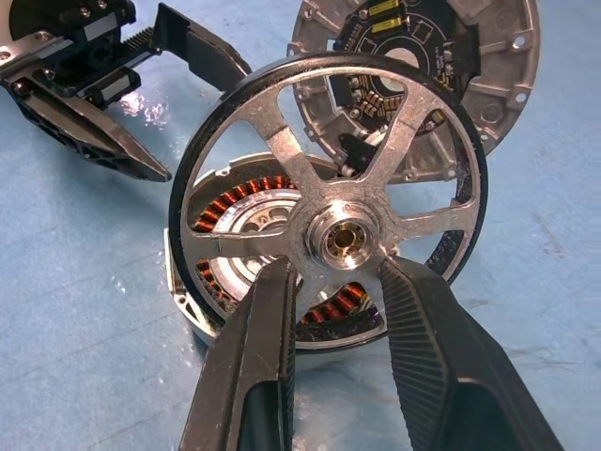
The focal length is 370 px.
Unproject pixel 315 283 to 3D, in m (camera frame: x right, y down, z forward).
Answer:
(0.004, 0.015, 0.099)

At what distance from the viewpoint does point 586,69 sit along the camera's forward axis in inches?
11.47

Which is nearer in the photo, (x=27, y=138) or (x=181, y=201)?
(x=181, y=201)

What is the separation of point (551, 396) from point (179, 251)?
15.9 cm

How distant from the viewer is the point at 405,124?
0.297 feet

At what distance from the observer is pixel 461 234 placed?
0.105 meters

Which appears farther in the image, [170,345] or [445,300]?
[170,345]

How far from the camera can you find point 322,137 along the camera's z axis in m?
0.154

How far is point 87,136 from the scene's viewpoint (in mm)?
166

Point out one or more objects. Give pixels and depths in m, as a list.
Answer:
- spoked rotor [283,151]: 0.090 m

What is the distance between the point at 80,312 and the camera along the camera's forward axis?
0.533ft

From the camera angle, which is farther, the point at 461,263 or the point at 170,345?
the point at 170,345

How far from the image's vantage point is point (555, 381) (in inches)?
6.11

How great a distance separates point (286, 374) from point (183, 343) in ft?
0.355

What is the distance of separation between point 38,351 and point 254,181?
4.54 inches

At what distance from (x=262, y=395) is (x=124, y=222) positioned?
15.6cm

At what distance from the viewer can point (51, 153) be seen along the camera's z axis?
211mm

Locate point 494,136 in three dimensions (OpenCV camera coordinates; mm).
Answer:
(66, -31, 125)
